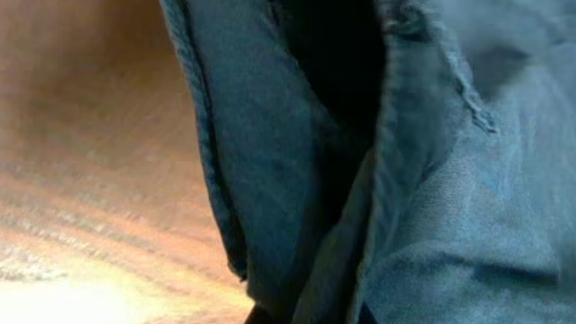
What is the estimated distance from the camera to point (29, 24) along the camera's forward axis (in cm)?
14.8

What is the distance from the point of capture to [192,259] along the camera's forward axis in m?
0.182

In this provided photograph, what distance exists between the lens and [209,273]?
0.186 meters

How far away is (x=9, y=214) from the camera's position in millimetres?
152

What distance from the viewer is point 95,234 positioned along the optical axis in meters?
0.164

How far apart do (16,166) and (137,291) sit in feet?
0.197

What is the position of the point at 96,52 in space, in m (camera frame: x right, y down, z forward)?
(-0.064, -0.037, 0.158)

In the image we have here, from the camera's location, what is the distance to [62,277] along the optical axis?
0.161m

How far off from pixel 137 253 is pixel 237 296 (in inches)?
1.77

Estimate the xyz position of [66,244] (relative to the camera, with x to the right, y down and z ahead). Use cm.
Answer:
(-7.4, 2.8, 16.1)

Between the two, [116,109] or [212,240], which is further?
[212,240]

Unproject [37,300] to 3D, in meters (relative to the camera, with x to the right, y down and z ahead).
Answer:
(-0.082, 0.046, 0.159)

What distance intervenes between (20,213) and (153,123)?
51 millimetres

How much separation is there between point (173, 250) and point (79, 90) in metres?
0.066

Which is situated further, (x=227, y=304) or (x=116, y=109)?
(x=227, y=304)

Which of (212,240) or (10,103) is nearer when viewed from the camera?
(10,103)

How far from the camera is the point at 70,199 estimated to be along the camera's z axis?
16.0 cm

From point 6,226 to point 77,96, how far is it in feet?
0.154

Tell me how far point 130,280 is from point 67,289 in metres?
0.020

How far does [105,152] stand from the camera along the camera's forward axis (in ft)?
0.535

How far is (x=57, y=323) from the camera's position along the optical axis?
16.2 centimetres
